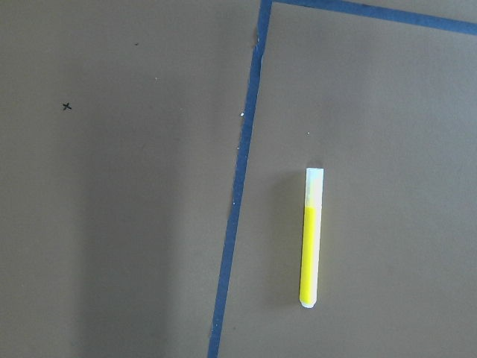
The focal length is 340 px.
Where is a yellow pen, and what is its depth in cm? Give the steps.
Pixel: (314, 189)
Opposite edges: (307, 307), (315, 168)
Span in pixels = sqrt((315 - 307)^2 + (307 - 168)^2) = 139 px
Real span: about 13.2 cm
Distance = focal length * real span / span in pixels = 340 * 13.2 / 139 = 32.3 cm
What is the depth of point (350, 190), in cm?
32.3
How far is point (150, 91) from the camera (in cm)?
31.1
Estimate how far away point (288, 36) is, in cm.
30.8
